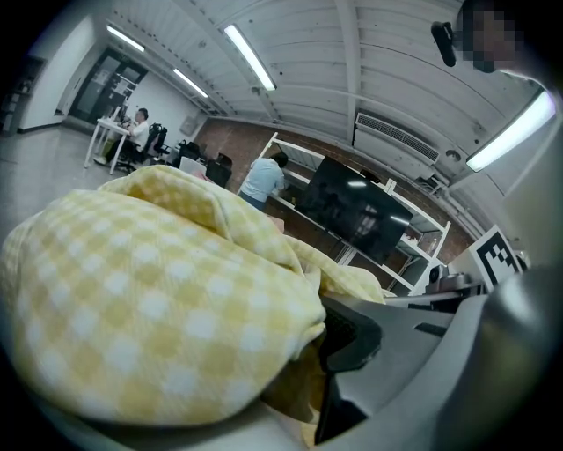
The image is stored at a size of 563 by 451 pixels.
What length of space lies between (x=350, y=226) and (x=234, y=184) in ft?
8.96

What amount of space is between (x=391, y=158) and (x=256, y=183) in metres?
2.11

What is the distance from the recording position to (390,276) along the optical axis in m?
1.69

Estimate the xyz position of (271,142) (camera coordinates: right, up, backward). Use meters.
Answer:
(-0.205, 1.409, -2.072)

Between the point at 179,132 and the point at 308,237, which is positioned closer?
the point at 308,237

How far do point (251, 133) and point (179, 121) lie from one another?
3057 millimetres

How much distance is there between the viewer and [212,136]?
3.76m

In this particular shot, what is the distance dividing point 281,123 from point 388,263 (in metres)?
3.58

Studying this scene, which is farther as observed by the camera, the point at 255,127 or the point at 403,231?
the point at 255,127

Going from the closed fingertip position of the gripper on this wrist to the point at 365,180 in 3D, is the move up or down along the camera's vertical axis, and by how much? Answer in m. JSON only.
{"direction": "up", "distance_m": 0.520}

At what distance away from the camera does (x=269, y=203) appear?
2618 millimetres

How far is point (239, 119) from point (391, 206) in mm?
4398

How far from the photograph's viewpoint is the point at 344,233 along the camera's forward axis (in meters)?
1.34

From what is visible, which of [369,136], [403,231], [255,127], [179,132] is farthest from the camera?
[179,132]

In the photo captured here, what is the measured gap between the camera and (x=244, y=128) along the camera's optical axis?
10.690 ft

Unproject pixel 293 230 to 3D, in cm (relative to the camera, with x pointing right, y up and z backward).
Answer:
(18.1, -11.4, -237.9)

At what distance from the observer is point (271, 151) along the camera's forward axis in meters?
2.74

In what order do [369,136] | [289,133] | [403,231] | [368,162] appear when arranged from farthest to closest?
1. [289,133]
2. [368,162]
3. [369,136]
4. [403,231]

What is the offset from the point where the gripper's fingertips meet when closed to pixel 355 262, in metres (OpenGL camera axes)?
(1.153, -0.556, -1.823)

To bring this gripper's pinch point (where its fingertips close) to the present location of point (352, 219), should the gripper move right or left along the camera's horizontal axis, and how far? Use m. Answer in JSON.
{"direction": "right", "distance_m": 0.718}

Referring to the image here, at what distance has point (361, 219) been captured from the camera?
4.209ft

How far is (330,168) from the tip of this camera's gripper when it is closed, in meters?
1.46

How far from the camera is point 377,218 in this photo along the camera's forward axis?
1233 millimetres

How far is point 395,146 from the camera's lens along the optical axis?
1.38m

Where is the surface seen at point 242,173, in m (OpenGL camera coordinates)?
(-0.976, 1.195, -2.983)

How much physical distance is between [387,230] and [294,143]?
2454mm

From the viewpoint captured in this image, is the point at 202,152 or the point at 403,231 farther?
the point at 202,152
